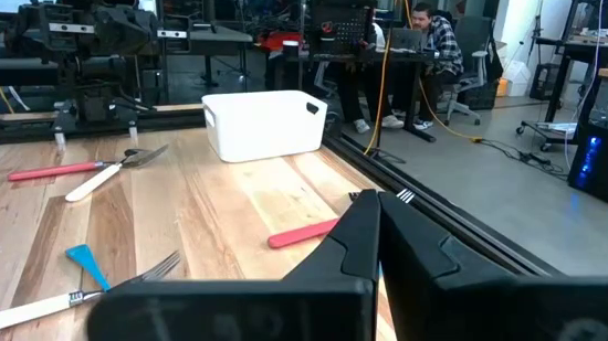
sideways move needed to align with the fork seen at 37,309, in inches? Positive means left. Answer: 9.9
Please tell me how far I should go up or down in the gripper's frame to center on the fork seen at 37,309. [inches] Count down as positive. Answer: 6.4
how far ahead of the gripper tips is the fork seen at 37,309 along its axis
[inches] Answer: 4.6
